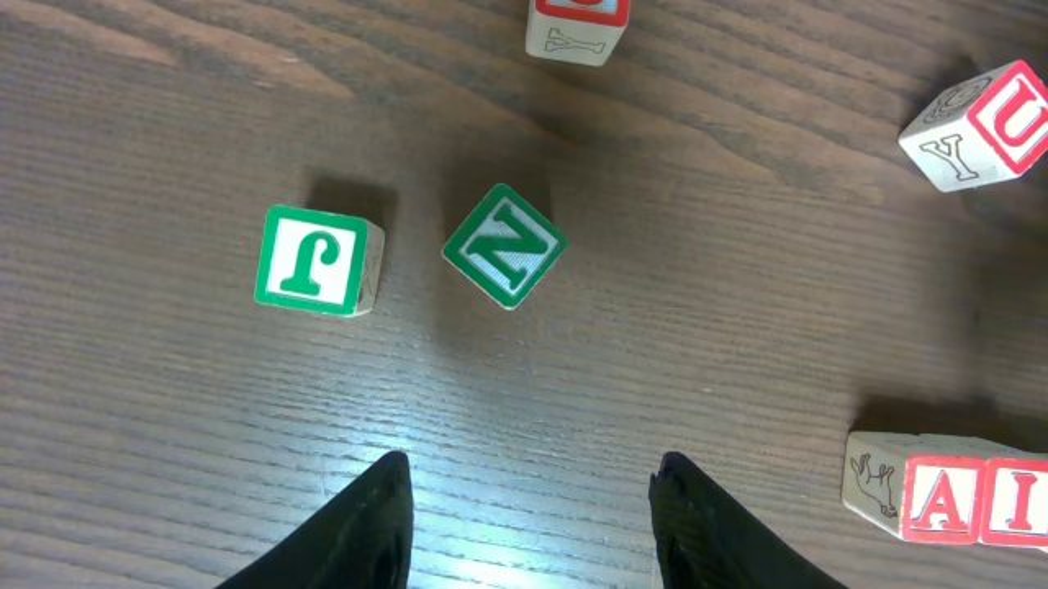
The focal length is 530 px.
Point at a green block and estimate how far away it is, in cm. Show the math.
Pixel: (508, 244)
Edges: (475, 282), (536, 209)
Apparent size = sqrt((536 - 475)**2 + (282 - 209)**2) = 95 px
True size ~ 2.9 cm
Distance = focal length * true size / apparent size = 530 * 2.9 / 95 = 16.2 cm
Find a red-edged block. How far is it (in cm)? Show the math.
Pixel: (1017, 475)
Edges: (1014, 458), (1014, 545)
Apparent size = 545 - 458 = 87 px
True size ~ 3.0 cm
Distance = focal length * true size / apparent size = 530 * 3.0 / 87 = 18.3 cm
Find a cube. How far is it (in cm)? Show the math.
Pixel: (577, 26)
Edges: (528, 33), (621, 33)
Apparent size = 621 - 528 = 93 px
True size ~ 3.1 cm
Distance = focal length * true size / apparent size = 530 * 3.1 / 93 = 17.7 cm
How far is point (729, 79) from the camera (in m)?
0.201
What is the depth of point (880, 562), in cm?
21.1
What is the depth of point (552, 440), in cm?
19.7
